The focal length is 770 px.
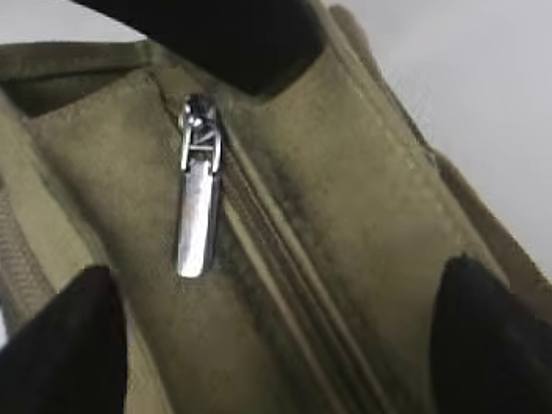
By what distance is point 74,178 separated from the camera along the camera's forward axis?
17.0cm

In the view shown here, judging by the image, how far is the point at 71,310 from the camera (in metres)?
0.102

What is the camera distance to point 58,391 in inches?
3.57

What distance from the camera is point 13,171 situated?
17.0cm

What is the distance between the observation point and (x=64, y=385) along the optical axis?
0.093m

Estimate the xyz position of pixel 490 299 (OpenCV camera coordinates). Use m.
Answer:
(0.028, 0.012, 0.102)

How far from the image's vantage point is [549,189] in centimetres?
34.2

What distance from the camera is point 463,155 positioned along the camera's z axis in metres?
0.350

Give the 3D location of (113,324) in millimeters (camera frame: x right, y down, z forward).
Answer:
(-24, 17, 114)

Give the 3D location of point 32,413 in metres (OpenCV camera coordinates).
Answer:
(-0.026, 0.022, 0.083)

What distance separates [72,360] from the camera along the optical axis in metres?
0.095

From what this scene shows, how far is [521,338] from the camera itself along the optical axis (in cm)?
9.3
